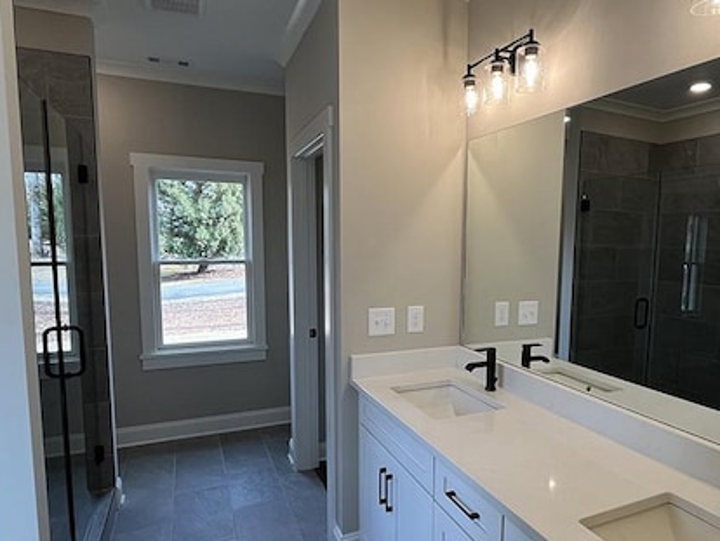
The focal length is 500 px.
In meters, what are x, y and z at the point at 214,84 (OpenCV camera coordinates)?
(-1.04, -1.37, 3.96)

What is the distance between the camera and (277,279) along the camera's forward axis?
4203 millimetres

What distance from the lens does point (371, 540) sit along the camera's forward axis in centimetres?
227

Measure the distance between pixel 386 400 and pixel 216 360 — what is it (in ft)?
7.86

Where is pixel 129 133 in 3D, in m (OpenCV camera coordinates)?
(-1.59, -0.96, 3.83)

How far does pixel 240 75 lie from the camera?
391cm

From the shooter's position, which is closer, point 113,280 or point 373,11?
point 373,11

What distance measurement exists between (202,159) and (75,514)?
2480mm

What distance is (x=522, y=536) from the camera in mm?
1151

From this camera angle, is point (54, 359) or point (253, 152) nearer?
point (54, 359)

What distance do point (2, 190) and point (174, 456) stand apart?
8.84 feet

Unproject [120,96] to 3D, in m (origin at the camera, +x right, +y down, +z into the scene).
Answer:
(-1.63, -1.20, 3.81)

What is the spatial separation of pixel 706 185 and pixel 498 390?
121 centimetres

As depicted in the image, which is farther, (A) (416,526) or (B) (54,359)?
(B) (54,359)

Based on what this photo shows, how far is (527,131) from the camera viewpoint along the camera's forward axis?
2105mm

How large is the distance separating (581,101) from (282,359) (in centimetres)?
318

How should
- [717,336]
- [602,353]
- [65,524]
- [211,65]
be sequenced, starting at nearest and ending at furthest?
[717,336]
[602,353]
[65,524]
[211,65]

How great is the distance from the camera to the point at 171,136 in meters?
3.92

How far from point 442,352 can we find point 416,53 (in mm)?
1452

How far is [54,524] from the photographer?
2.07 m

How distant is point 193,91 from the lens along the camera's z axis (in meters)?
3.94

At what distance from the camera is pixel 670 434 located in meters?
1.36

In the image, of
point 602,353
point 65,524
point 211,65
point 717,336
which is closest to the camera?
point 717,336
